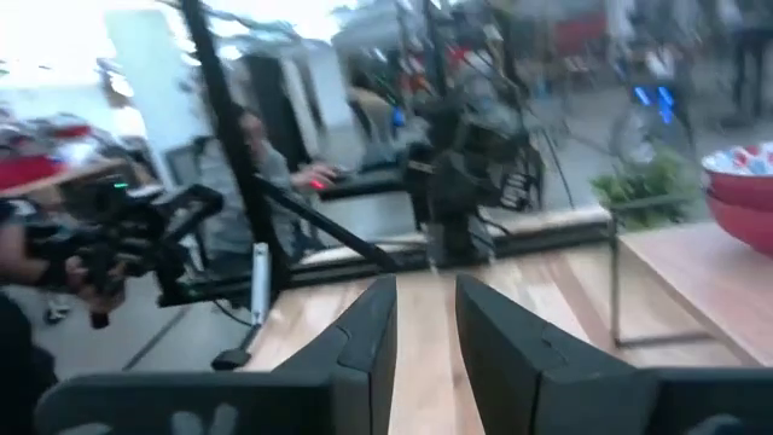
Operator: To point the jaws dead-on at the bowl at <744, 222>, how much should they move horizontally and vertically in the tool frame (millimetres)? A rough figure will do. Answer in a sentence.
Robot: You'd move 280 millimetres right and 58 millimetres down.
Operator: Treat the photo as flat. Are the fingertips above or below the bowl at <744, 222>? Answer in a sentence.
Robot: The fingertips appear below the bowl at <744, 222> in the photo.
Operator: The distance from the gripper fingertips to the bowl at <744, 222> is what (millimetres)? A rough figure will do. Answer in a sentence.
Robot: It measures 349 millimetres.
